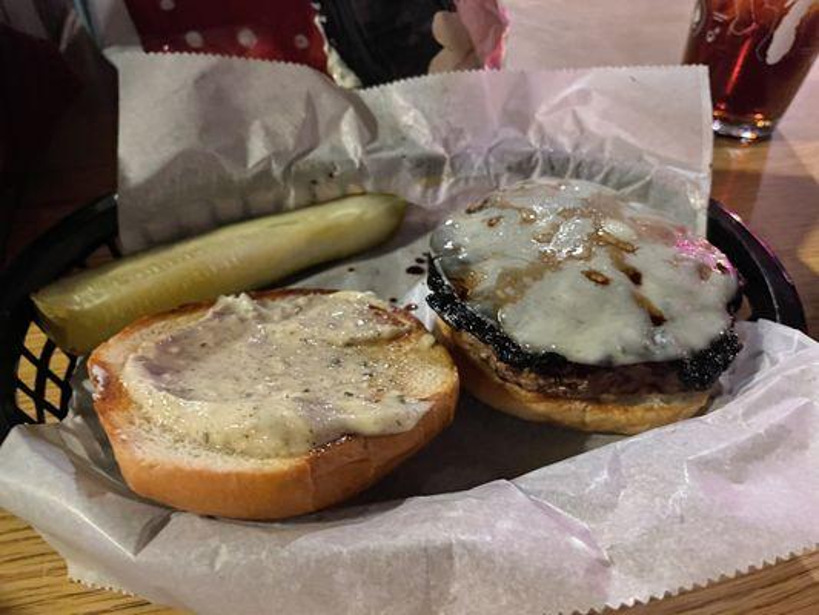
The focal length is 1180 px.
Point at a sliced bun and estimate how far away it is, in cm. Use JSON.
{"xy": [249, 474], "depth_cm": 31.0}
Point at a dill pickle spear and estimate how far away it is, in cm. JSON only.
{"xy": [211, 268], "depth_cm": 40.2}
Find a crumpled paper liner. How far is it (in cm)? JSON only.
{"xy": [394, 140], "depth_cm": 43.2}
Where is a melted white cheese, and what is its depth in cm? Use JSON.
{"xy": [586, 272], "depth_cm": 36.0}
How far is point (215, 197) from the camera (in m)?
0.418
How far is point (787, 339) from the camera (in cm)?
36.2
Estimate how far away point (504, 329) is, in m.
0.351
